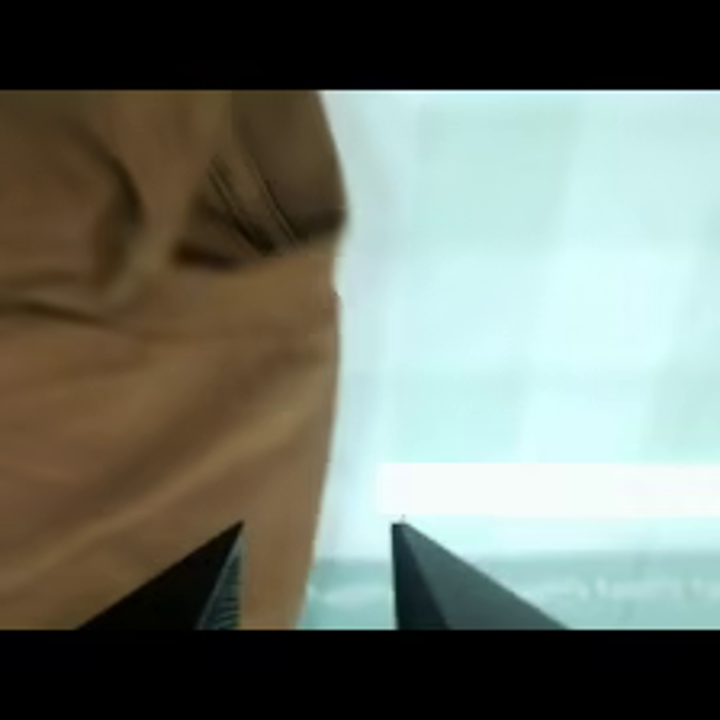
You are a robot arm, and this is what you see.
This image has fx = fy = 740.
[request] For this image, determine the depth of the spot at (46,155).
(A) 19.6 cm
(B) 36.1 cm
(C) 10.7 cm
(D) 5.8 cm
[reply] (A) 19.6 cm
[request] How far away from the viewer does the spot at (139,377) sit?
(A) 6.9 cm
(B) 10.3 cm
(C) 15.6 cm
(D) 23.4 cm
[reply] (D) 23.4 cm
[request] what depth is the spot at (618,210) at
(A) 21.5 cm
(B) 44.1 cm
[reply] (A) 21.5 cm
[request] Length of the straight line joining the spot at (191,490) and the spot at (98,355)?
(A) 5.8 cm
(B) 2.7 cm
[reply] (A) 5.8 cm
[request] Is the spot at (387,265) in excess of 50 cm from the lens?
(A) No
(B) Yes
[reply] (A) No
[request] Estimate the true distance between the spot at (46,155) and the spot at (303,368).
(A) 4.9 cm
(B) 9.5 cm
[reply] (B) 9.5 cm
